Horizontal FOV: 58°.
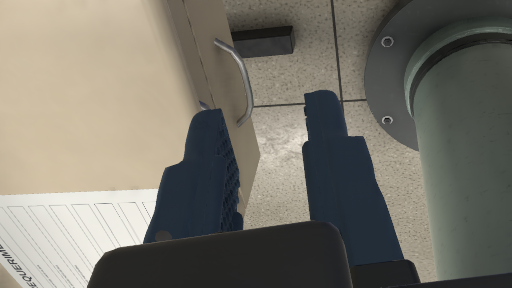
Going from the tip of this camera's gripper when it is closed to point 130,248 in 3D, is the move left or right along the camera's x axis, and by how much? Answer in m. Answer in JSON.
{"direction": "left", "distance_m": 0.021}

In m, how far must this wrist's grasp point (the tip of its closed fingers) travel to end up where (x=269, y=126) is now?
1.134

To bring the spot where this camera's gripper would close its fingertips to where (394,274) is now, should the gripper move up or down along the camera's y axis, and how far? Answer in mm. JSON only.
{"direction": "down", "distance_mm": 27}

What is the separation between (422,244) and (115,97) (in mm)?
1343

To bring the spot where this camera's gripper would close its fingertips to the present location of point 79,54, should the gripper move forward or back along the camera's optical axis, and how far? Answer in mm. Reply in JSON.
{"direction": "forward", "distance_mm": 181}

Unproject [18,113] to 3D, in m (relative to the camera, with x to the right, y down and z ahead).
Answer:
(-0.201, -0.026, 0.389)

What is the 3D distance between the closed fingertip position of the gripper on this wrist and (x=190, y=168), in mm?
42

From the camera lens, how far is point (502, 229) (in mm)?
572

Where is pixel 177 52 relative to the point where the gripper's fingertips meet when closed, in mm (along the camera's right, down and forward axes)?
(-62, -63, 175)

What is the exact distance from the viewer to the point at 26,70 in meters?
0.358

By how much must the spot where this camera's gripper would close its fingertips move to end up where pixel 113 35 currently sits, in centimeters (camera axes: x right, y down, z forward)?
(-10.5, -7.3, 16.5)

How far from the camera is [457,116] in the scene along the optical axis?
0.776m

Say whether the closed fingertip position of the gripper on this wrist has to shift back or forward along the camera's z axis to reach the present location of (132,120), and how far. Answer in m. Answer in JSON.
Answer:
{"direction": "forward", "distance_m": 0.213}

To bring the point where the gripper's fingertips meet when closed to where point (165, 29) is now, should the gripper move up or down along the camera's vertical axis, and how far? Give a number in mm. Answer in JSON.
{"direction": "up", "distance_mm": 76}

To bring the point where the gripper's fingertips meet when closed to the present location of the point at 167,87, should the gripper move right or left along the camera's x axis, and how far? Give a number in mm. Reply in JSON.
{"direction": "left", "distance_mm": 71}

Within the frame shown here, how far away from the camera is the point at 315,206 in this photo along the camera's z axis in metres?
0.105

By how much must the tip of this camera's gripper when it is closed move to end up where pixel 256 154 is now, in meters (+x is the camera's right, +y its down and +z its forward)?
(-0.004, 0.019, 0.545)

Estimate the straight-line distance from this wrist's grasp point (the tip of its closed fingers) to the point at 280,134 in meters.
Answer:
1.145

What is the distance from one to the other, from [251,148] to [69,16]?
1.278ft

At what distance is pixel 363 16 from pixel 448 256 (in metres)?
0.606
